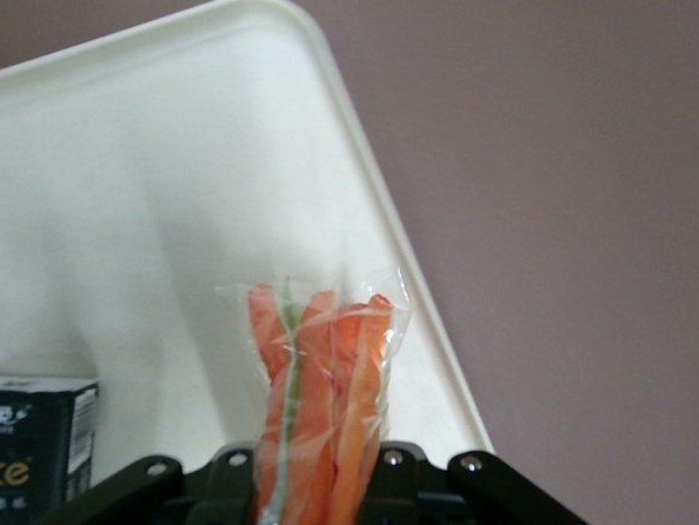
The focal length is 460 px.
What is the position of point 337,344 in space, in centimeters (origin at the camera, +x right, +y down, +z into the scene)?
(-0.4, 2.7, 14.7)

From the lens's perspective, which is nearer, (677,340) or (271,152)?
(271,152)

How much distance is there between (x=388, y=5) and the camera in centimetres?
24.5

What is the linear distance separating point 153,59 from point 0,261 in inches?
4.83

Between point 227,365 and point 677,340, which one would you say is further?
point 677,340

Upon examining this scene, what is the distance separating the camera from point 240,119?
0.231 meters

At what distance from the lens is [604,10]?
0.852 ft

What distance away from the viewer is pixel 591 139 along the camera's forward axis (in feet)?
0.837

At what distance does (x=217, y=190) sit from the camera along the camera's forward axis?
0.229 m

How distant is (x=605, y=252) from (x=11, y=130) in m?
0.315

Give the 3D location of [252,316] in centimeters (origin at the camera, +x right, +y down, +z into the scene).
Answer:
(-3.7, 2.0, 17.2)

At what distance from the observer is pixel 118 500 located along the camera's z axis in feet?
0.310

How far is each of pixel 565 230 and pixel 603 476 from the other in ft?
0.455

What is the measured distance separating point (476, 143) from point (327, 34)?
0.098 meters

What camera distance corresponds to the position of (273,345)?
15.5 centimetres

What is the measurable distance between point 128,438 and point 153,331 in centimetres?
5.2

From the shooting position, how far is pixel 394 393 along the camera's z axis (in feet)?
0.763

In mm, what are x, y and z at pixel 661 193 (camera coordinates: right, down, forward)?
(182, -40, 259)

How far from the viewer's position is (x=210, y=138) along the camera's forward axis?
0.752 feet

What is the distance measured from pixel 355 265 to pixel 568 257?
12.0cm
